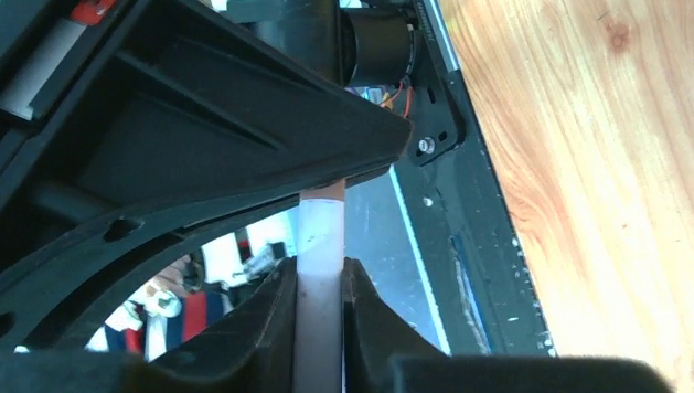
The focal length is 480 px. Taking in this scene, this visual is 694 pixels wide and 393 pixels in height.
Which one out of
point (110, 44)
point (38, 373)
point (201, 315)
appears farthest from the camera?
point (201, 315)

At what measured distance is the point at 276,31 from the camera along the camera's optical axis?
31.5 centimetres

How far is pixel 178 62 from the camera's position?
0.435ft

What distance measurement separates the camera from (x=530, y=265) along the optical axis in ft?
1.074

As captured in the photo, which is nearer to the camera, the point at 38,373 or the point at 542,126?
the point at 38,373

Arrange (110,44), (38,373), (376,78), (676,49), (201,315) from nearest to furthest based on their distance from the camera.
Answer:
(38,373) → (110,44) → (676,49) → (376,78) → (201,315)

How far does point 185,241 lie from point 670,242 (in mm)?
236

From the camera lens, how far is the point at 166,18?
0.129 m

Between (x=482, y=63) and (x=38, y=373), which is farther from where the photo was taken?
(x=482, y=63)

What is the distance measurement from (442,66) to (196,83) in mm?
272

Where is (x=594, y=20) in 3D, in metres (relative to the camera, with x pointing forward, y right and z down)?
(0.258, 0.134, -0.096)

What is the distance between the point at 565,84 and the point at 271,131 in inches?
8.55

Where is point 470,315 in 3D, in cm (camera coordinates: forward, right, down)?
(39.0, 10.2, 9.8)

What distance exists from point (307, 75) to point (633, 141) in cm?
19.9

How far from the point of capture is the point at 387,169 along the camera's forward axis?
0.492ft

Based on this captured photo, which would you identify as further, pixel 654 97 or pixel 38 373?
pixel 654 97

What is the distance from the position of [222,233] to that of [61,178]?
0.050 m

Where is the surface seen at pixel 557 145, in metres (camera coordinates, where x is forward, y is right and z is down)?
(0.292, 0.129, -0.032)

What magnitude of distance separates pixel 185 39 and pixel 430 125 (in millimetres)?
273

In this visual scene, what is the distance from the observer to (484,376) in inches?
1.26

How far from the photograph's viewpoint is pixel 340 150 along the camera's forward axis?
0.131 m

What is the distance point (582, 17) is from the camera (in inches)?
10.39

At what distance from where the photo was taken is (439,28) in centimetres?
36.9
